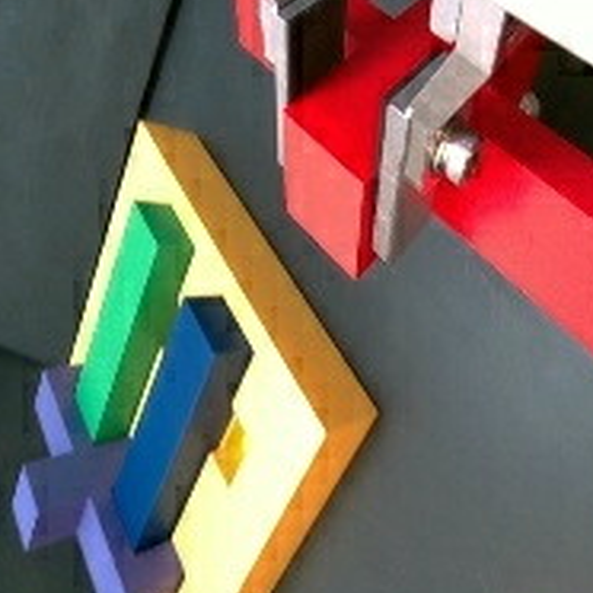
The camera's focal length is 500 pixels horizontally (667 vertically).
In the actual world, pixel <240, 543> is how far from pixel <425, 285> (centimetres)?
Roughly 16.1 centimetres.

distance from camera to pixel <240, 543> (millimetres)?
Roughly 307 millimetres from the viewpoint.

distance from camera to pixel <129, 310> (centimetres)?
Estimated at 33.5 centimetres.

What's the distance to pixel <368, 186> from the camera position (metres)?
About 0.134 metres.

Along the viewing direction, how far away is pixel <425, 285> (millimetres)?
Looks like 278 millimetres.

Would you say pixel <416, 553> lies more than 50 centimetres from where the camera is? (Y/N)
N

